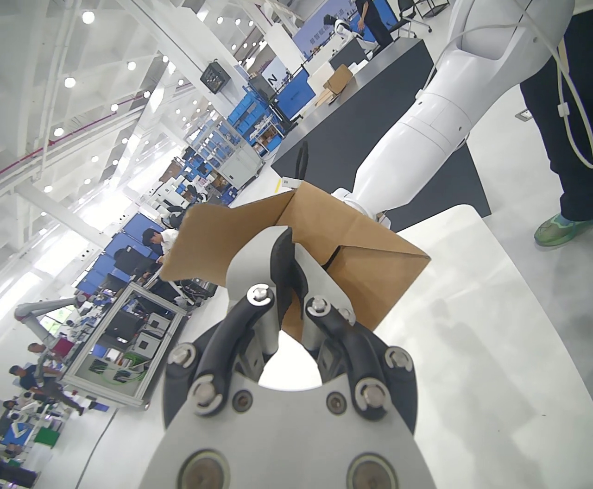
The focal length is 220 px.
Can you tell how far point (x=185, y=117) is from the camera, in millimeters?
6258
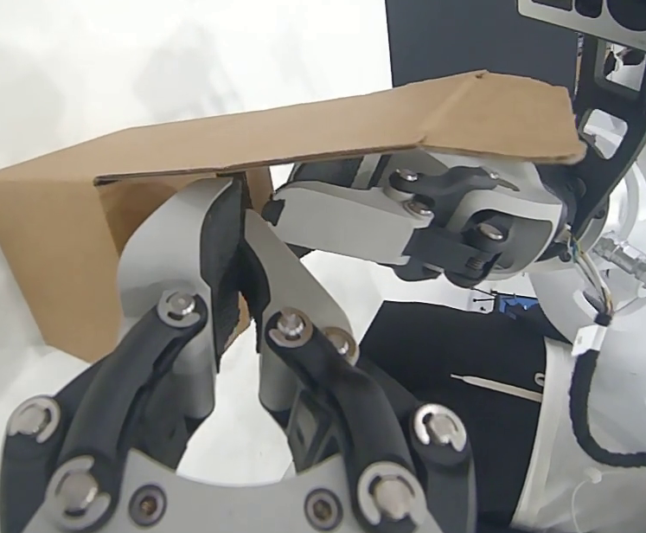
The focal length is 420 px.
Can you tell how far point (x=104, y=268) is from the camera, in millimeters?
127
